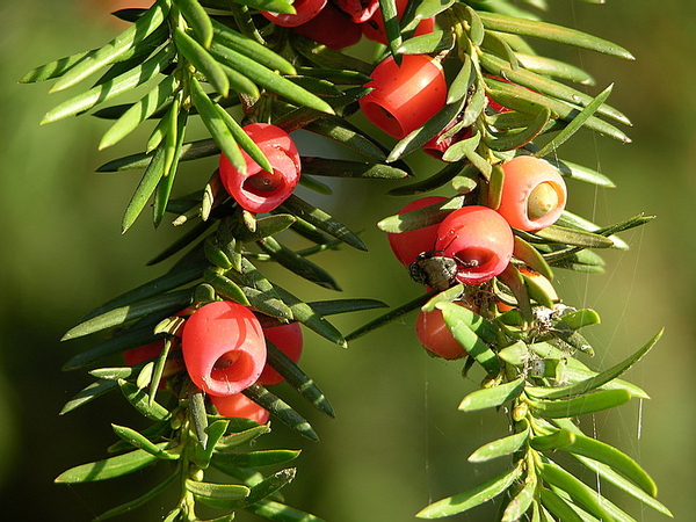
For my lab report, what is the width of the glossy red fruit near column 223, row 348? Best guess: 0.9 centimetres.
